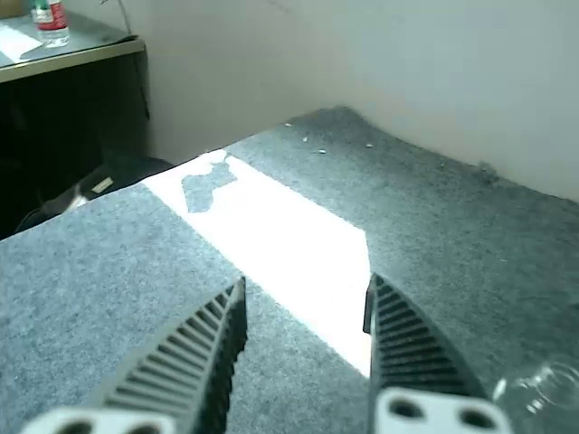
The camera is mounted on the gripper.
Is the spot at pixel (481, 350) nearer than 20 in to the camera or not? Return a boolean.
True
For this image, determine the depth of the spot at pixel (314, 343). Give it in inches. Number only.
12.7
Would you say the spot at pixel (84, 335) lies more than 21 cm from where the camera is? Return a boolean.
True
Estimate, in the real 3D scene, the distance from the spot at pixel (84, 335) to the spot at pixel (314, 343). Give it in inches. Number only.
7.3
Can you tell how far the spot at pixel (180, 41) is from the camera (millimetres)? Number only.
937
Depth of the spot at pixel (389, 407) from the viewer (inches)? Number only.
2.9
